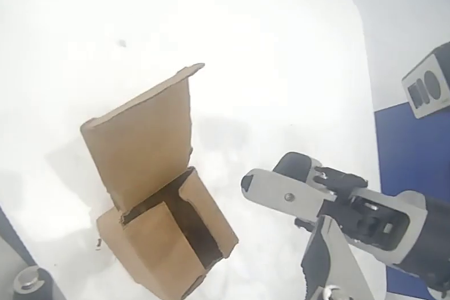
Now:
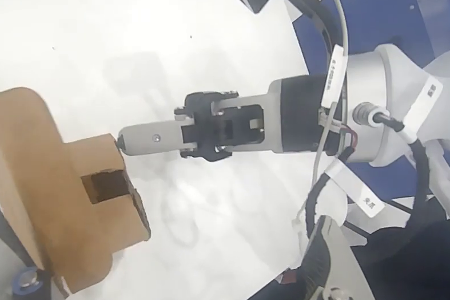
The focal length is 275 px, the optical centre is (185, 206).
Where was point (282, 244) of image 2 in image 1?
out of view
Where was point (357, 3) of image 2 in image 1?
[438, 117]
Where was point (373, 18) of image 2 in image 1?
[449, 135]
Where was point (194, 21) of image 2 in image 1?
[296, 111]
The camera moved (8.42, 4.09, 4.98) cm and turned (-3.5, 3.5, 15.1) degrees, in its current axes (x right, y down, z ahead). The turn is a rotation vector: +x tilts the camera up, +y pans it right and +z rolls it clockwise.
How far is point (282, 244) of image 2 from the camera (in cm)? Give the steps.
In image 1: out of view, so can't triangulate
Depth ≈ 39.2 cm
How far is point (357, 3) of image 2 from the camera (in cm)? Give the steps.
In image 1: (438, 117)
Lens distortion: too large to triangulate
Depth ≈ 44.7 cm
